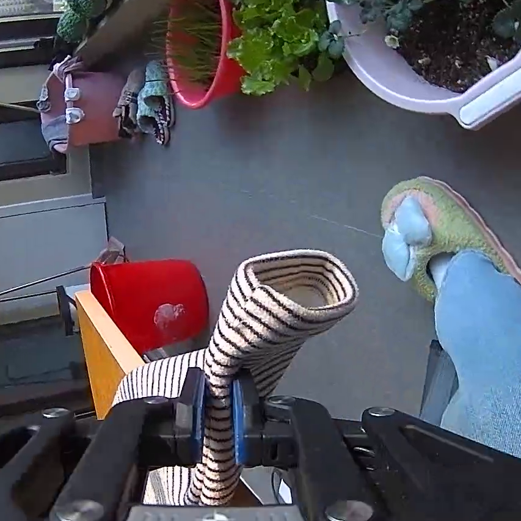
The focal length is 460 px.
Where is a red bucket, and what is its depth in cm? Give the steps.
Position in the image: (157, 305)
Endpoints: (147, 261), (152, 349)
Span in the image = √((152 − 147)² + (349 − 261)²) = 88 px
Real span ≈ 27.8 cm
Depth = focal length × real span / span in the image = 460 × 27.8 / 88 = 145.3 cm
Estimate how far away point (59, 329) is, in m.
2.590
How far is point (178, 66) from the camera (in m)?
1.087
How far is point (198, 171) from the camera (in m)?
1.367
